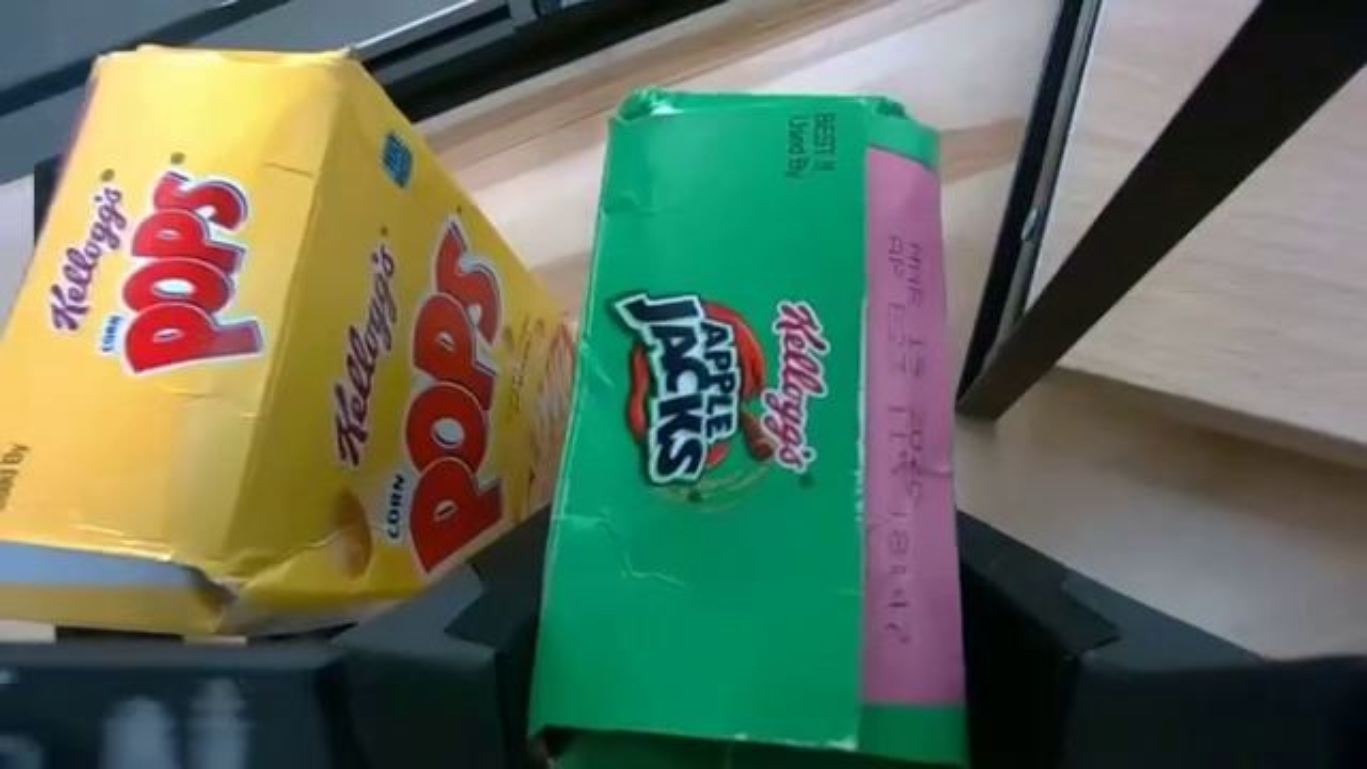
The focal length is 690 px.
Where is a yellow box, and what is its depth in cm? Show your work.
Pixel: (287, 353)
Opposite edges: (276, 628), (296, 56)
Size in the image = √((296 − 276)² + (628 − 56)²) = 572 px
True size ≈ 7.4 cm
Depth = focal length × true size / size in the image = 690 × 7.4 / 572 = 8.9 cm
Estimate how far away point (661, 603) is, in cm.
6.5
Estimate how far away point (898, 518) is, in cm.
6.8
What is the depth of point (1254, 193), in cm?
14.8
